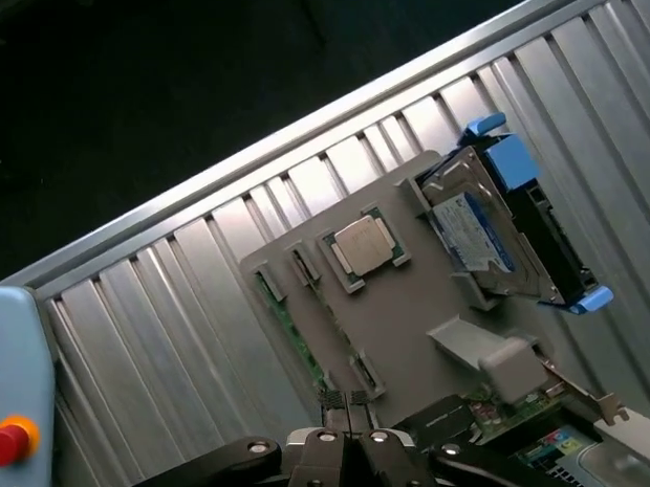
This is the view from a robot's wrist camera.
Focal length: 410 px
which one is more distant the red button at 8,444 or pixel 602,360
Pixel 602,360.
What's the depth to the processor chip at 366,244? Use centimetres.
36 cm.
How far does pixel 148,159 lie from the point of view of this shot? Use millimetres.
1229 mm.
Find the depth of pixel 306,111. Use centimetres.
123 cm.
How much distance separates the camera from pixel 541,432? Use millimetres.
353 mm.
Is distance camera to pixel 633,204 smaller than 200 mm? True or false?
False.
